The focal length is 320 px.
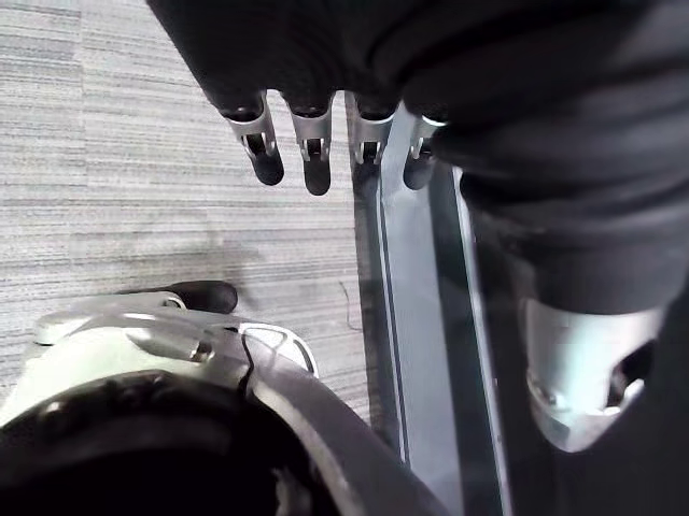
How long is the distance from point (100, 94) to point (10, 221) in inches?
9.36

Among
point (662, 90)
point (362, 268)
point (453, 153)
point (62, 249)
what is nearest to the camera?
point (662, 90)

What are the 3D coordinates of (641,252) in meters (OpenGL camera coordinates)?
(0.054, 0.003, -0.061)

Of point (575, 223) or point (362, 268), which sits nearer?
point (575, 223)

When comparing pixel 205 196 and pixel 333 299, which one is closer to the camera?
pixel 205 196

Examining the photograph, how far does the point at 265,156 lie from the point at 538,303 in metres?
0.12

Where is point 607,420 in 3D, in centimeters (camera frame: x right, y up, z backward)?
(7.1, -4.3, -9.2)

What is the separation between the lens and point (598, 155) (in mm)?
51

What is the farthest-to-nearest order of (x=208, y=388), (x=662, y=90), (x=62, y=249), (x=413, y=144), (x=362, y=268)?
1. (x=362, y=268)
2. (x=62, y=249)
3. (x=208, y=388)
4. (x=413, y=144)
5. (x=662, y=90)

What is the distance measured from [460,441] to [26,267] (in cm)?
73.7

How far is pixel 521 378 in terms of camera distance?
2.047 feet

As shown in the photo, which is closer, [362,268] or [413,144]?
[413,144]

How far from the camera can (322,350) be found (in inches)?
24.75

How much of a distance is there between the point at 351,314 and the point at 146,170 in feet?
1.44

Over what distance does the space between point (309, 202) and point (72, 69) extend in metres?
0.42

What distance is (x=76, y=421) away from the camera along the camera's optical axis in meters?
0.14

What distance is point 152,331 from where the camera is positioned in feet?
0.61

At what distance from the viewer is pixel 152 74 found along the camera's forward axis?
21.53 inches

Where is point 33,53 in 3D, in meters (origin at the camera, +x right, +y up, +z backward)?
(-0.495, 0.333, -0.490)

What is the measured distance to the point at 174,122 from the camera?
1.825 feet

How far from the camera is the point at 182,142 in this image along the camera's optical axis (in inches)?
22.02

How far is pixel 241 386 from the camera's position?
6.28 inches

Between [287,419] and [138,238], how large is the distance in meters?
0.52
